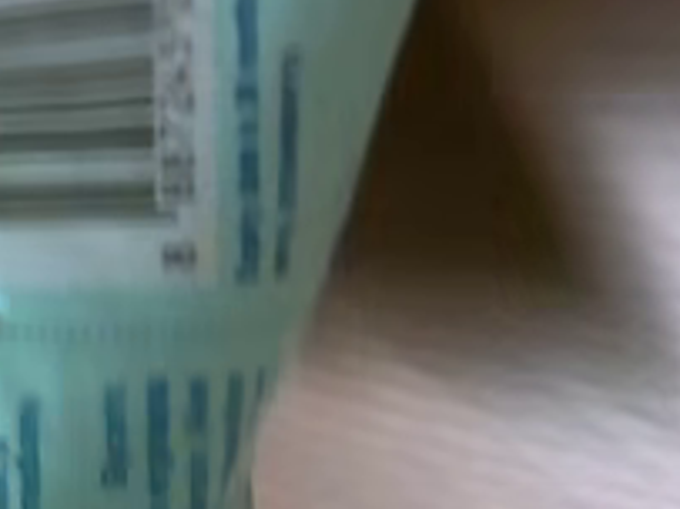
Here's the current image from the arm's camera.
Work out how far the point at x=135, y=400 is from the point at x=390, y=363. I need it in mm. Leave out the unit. 74
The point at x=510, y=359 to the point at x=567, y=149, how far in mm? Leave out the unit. 26
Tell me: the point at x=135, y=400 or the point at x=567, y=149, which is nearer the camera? point at x=135, y=400
